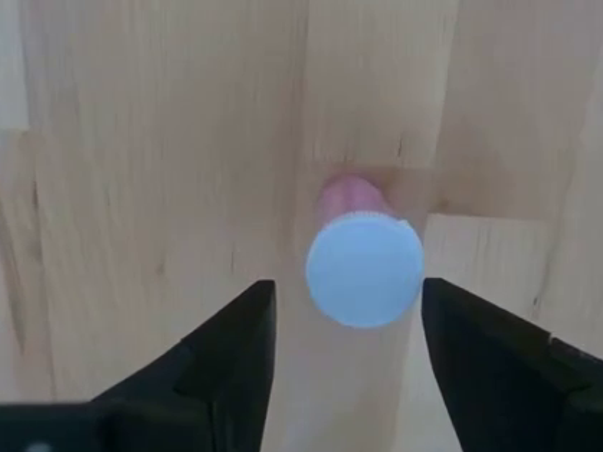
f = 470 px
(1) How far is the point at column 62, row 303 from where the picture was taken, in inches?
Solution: 7 inches
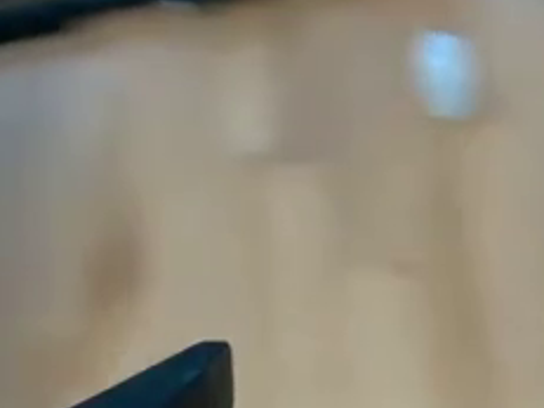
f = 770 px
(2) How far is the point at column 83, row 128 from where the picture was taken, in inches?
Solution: 26 inches
